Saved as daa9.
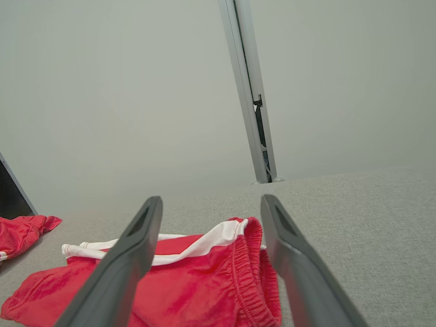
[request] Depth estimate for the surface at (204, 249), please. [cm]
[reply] 27.4
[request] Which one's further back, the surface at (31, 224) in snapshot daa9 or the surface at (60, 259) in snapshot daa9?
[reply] surface at (31, 224) in snapshot daa9
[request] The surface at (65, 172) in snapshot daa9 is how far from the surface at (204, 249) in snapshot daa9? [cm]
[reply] 85.3
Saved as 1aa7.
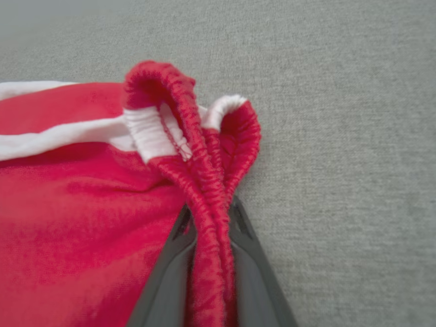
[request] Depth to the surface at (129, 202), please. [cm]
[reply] 10.2
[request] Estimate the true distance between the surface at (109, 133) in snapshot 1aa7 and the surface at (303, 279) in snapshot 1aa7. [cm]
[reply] 10.0
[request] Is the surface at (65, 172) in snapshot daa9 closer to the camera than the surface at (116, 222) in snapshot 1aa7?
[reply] No.
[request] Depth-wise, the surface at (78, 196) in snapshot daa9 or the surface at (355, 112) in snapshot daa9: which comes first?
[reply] surface at (355, 112) in snapshot daa9
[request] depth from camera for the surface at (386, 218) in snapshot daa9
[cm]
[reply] 30.5
